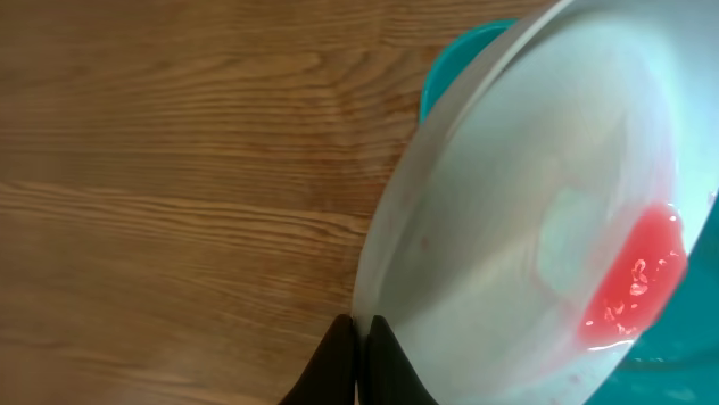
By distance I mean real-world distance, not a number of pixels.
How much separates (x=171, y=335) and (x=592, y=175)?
0.353 m

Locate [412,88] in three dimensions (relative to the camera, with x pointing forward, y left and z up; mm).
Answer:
(261, -37, 81)

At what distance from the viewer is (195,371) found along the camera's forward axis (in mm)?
328

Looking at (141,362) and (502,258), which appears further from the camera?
(141,362)

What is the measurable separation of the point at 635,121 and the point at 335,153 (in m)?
0.193

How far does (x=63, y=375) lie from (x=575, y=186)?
50.0cm

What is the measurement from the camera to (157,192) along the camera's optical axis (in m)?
0.337

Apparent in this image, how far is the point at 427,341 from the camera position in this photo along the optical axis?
0.131 meters

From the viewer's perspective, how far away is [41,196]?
0.388 m

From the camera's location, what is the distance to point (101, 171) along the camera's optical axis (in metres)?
0.359

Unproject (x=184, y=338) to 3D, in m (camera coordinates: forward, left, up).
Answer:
(0.331, 0.157, -0.123)

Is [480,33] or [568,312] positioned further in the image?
[480,33]

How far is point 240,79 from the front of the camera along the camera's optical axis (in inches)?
12.05

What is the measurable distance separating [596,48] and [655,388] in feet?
0.708

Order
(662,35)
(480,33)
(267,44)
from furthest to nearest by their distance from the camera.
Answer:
1. (267,44)
2. (480,33)
3. (662,35)

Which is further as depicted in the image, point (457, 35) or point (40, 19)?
point (40, 19)

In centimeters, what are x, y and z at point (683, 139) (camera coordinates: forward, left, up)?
(13.3, -11.8, 2.3)

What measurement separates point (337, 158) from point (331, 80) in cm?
6.0

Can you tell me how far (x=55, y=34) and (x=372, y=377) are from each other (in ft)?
1.599

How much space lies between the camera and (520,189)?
0.121 meters

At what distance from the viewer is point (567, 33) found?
0.102 meters

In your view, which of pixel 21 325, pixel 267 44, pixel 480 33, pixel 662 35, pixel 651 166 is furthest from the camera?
pixel 21 325

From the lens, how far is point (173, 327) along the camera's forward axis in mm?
335
